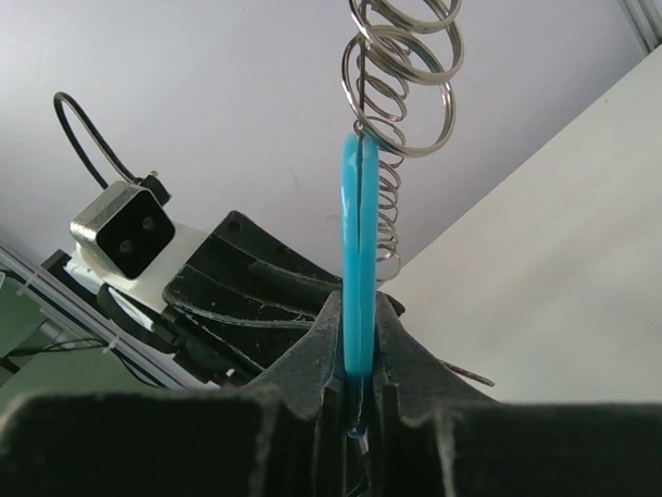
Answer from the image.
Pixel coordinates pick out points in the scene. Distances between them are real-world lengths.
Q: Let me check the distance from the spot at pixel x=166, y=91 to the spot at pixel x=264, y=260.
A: 539 millimetres
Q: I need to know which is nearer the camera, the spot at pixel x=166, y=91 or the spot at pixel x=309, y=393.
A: the spot at pixel x=309, y=393
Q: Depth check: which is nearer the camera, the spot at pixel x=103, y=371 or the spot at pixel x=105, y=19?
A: the spot at pixel x=105, y=19
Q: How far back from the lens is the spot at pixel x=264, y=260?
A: 265 millimetres
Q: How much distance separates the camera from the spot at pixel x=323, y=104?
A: 733 millimetres
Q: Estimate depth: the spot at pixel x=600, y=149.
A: 600 millimetres
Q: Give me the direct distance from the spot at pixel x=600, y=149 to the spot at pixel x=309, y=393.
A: 661 millimetres
